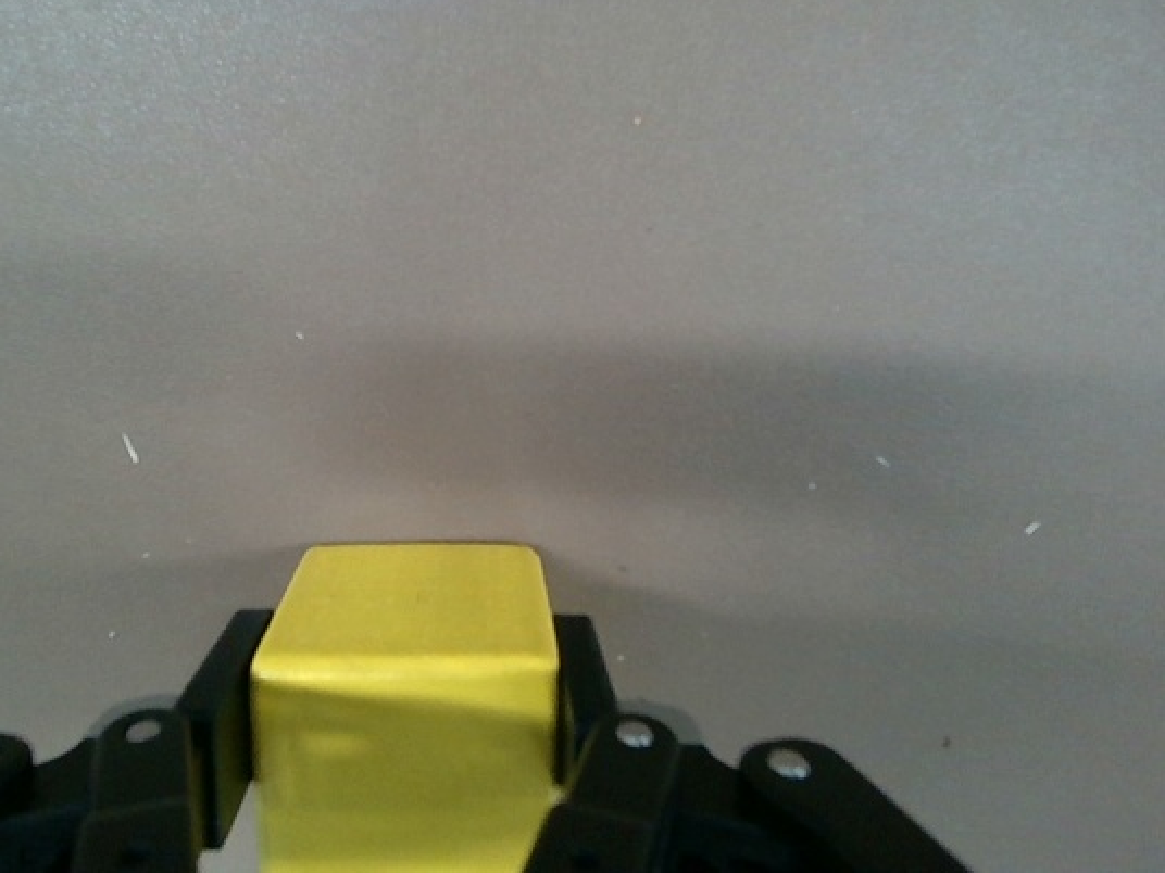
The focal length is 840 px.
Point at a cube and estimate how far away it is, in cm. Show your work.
Location: (405, 689)
Endpoints: (253, 707), (557, 707)
Size in pixels = 557 - 253 = 304 px
True size ~ 4.8 cm
Distance from the camera = focal length * true size / size in pixels = 840 * 4.8 / 304 = 13.3 cm
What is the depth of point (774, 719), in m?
0.187
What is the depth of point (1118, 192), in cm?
16.6
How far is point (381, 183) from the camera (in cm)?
16.6
